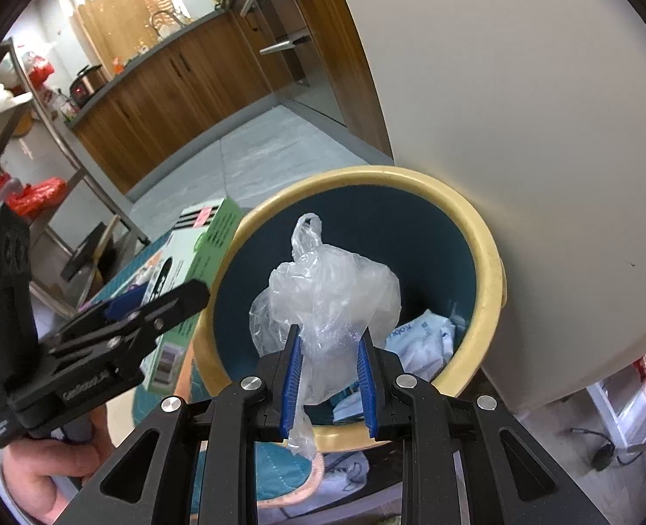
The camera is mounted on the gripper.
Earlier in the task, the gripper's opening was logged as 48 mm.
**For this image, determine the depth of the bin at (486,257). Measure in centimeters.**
15.8 cm

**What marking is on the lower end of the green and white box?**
A barcode

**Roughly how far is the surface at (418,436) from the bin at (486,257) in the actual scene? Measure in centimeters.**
14.4 cm

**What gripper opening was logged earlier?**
48 mm

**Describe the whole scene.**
Black gripper jaws with blue pads are in the foreground, with a translucent plastic bag at an open bin that has a dark inside. A second gripper on the left is by a green and white box, and a person's hand is below it. Behind them are wooden cabinets, a grey tiled floor and a metal shelf rack holding various items.

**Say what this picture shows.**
A gripper holds a crumpled translucent plastic bag over an open bin with a yellowish rim in a kitchen area.

